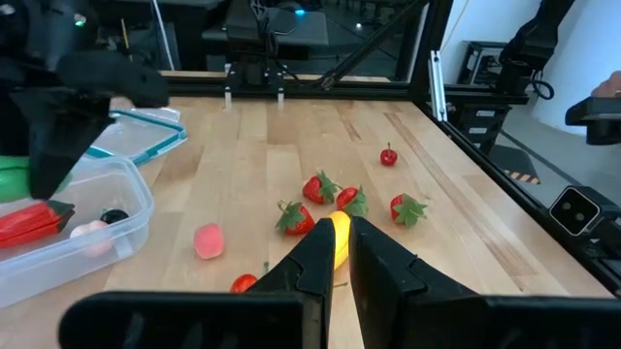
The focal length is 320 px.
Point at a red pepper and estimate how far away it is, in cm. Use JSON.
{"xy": [35, 222], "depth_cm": 28.8}
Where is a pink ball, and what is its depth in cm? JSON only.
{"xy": [208, 236], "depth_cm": 29.2}
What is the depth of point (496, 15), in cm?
290.1
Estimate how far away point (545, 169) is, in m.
2.09
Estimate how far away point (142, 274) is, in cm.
27.8
